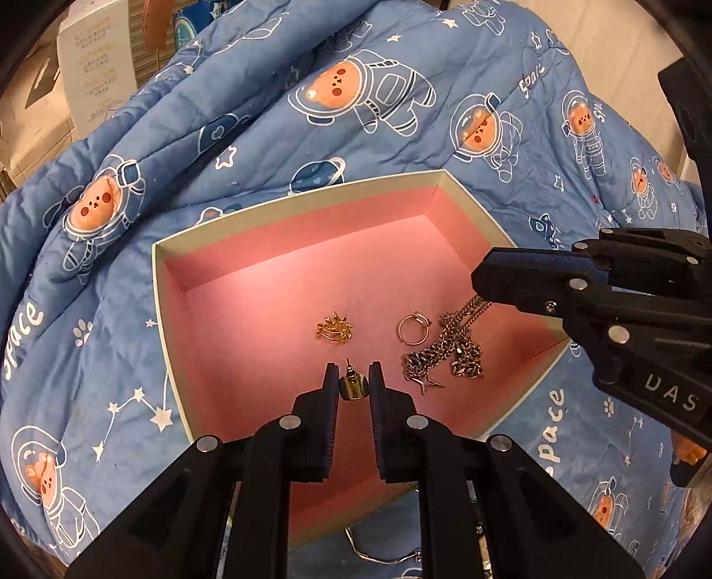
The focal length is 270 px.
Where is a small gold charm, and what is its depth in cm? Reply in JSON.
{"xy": [334, 328], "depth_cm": 14.9}
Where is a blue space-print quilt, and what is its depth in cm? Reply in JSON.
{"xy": [290, 97], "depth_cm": 16.6}
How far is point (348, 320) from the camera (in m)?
0.162
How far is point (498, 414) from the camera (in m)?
0.104
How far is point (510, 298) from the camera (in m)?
0.099
